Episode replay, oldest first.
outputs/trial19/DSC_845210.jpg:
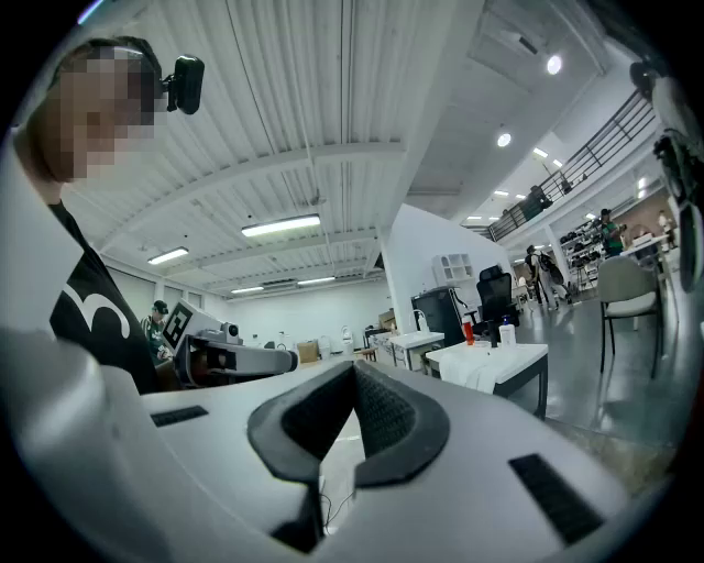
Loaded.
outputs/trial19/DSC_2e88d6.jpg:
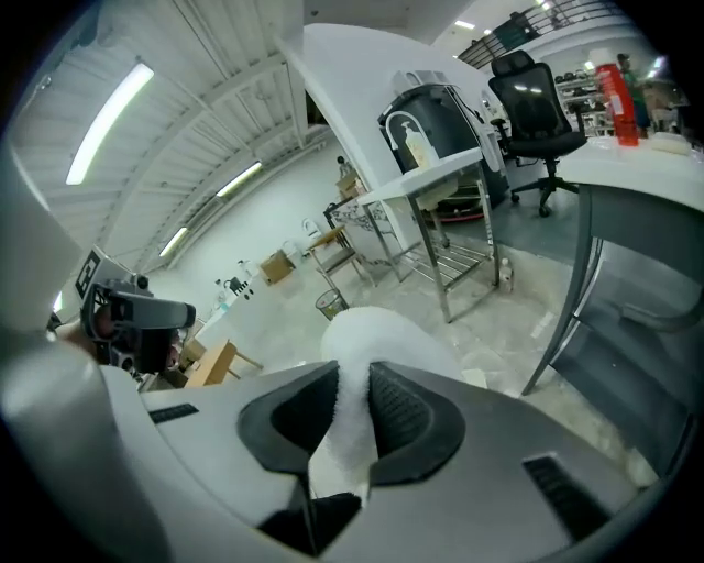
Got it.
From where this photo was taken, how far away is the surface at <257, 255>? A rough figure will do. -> Its depth is about 15 feet.
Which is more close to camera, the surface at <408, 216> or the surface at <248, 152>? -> The surface at <408, 216>.
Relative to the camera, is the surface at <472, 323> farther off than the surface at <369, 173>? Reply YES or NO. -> NO.
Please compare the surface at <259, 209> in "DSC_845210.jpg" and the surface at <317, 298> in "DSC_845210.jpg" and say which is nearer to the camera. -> Looks like the surface at <259, 209> in "DSC_845210.jpg".
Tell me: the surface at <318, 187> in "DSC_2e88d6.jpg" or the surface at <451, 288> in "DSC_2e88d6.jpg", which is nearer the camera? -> The surface at <451, 288> in "DSC_2e88d6.jpg", by the look of it.
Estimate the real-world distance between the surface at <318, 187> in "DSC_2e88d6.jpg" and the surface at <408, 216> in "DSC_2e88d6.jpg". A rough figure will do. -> 12 feet or so.
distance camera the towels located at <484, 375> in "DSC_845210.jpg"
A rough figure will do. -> Roughly 2 feet from the viewpoint.
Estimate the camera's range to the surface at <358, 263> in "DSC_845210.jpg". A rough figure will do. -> I'd estimate 16 feet.
